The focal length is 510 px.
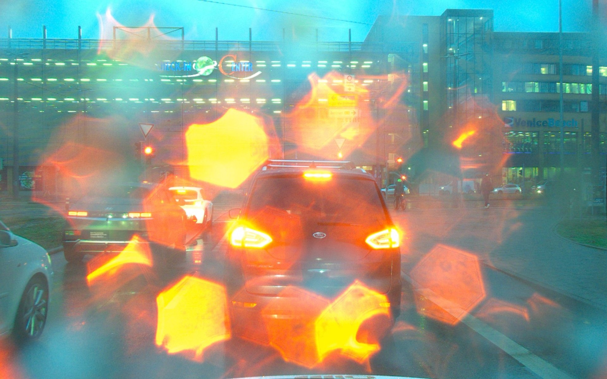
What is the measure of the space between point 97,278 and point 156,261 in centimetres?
109

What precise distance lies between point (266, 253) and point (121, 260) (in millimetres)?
5789

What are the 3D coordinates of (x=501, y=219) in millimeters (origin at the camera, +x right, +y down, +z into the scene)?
(7129, 1165, 18807)

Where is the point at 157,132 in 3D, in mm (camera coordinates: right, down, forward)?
(-7569, -2595, 25651)

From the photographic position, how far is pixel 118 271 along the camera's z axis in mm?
9607

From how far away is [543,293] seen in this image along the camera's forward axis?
7.72 meters

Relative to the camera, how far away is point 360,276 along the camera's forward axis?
4.66 metres

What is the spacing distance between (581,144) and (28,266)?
1743 cm

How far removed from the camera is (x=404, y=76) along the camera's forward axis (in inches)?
1050

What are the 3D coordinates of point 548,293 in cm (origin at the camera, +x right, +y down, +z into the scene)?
(363, 155, 774)

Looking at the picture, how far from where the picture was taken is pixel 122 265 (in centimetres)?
961

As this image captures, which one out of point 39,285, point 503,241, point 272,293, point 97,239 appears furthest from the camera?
point 503,241

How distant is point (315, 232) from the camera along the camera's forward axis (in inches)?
186

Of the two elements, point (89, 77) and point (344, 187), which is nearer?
point (344, 187)

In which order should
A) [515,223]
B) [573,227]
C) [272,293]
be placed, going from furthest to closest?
[515,223] > [573,227] > [272,293]

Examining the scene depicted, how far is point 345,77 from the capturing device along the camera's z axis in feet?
89.1

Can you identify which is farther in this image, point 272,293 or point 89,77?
point 89,77

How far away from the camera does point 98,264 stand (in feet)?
31.5

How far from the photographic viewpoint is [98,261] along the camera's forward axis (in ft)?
31.3

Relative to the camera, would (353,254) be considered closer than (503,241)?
Yes

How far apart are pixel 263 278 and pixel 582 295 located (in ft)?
16.1

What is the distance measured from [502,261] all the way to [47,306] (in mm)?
8087

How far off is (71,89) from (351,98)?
6668cm
